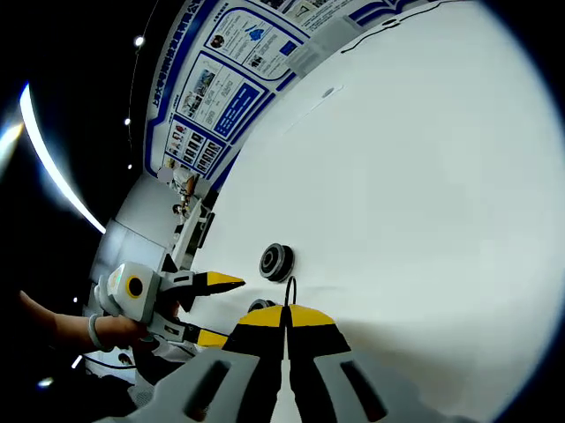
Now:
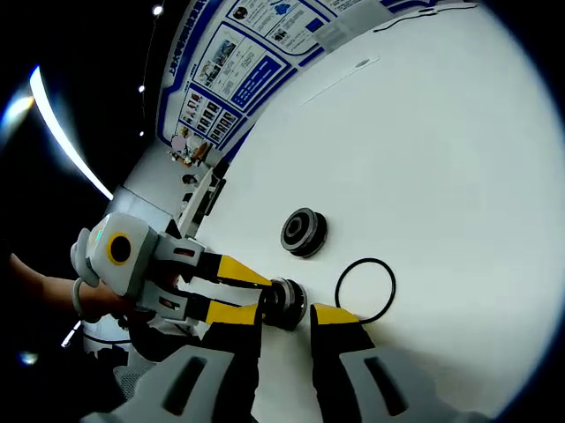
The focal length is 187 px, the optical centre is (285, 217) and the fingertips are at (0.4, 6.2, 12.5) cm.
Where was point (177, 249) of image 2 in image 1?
[176, 279]
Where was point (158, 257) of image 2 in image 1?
[163, 289]
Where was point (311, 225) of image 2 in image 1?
[279, 256]
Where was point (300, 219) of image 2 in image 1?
[272, 253]
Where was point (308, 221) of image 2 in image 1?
[277, 254]
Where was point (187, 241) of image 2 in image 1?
[183, 272]
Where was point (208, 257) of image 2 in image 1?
[200, 276]
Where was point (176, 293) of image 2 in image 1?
[176, 323]
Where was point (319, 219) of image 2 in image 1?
[286, 251]
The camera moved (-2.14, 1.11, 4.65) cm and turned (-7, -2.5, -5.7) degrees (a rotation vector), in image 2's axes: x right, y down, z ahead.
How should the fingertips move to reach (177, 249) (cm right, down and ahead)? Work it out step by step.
Match in image 1: (176, 279)
Lens distortion: too large to triangulate
Estimated depth ~ 15.7 cm
Right of the camera ~ -10.4 cm
Down from the camera ~ 3.1 cm
From the fingertips = (right, down, depth) - fingertips = (-10.4, 3.1, 15.7) - (0.4, 6.2, 12.5) = (-10.8, -3.1, 3.2) cm
Between the fingers? no
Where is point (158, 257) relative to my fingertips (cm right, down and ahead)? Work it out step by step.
Match in image 1: (163, 289)
Lens distortion: too large to triangulate
Estimated depth ~ 14.8 cm
Right of the camera ~ -12.3 cm
Down from the camera ~ 3.9 cm
From the fingertips = (right, down, depth) - fingertips = (-12.3, 3.9, 14.8) - (0.4, 6.2, 12.5) = (-12.7, -2.3, 2.3) cm
Between the fingers? no
